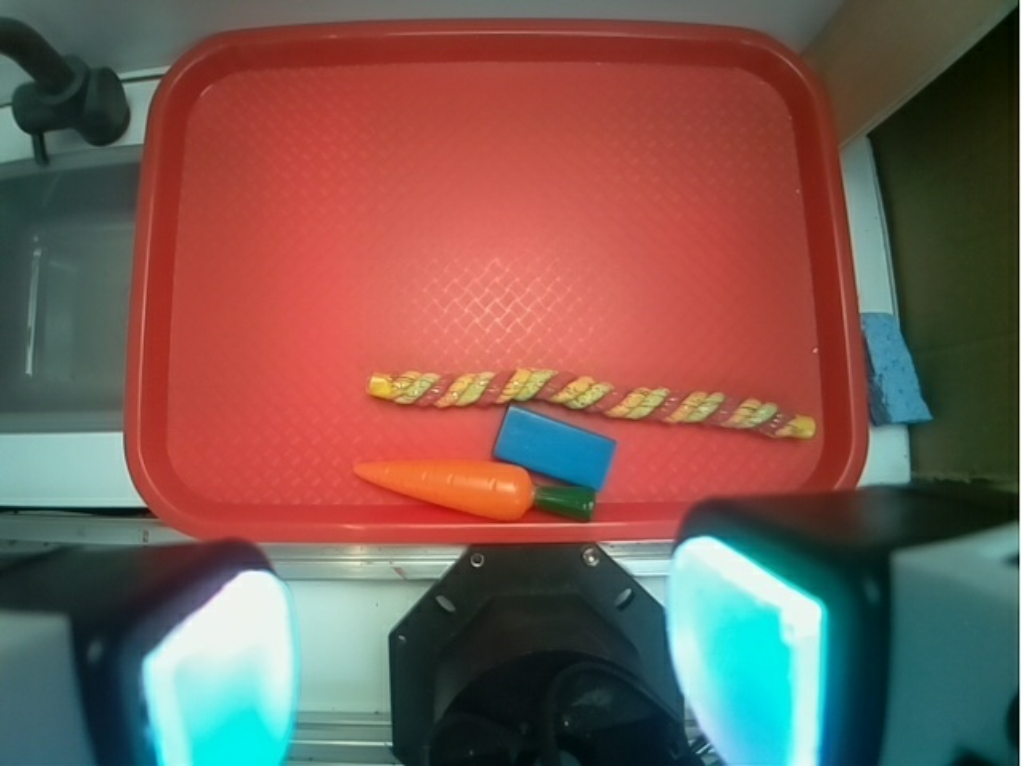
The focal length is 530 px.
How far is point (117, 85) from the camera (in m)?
0.310
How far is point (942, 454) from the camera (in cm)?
28.6
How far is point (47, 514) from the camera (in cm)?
29.7
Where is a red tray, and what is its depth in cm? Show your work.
Position in the image: (480, 192)
Opposite edges: (133, 282), (854, 282)
Apparent size = 854 − 133 = 721 px
Physical size ≈ 41.7 cm
Distance from the camera = focal length × physical size / apparent size = 530 × 41.7 / 721 = 30.7 cm
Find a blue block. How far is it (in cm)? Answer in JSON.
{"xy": [554, 446], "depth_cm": 28.1}
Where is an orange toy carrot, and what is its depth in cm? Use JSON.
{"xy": [463, 482], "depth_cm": 27.5}
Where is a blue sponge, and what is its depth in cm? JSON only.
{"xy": [895, 369], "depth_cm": 29.2}
